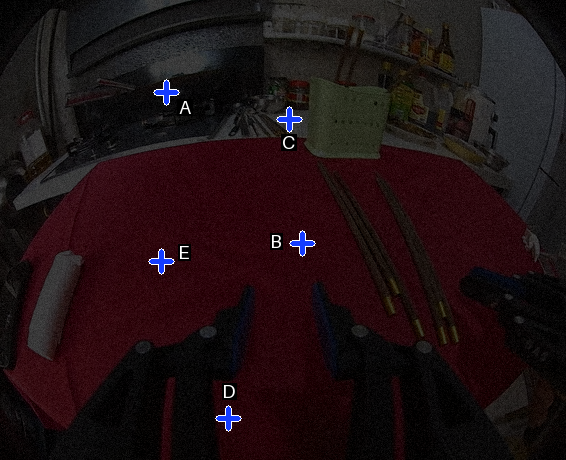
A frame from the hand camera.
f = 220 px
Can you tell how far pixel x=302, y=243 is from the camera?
0.203 m.
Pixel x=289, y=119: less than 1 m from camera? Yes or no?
Yes.
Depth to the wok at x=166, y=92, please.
0.391 m.
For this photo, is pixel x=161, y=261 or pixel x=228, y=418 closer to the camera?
Pixel x=228, y=418.
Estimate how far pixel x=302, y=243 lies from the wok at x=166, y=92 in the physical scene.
0.509 m.
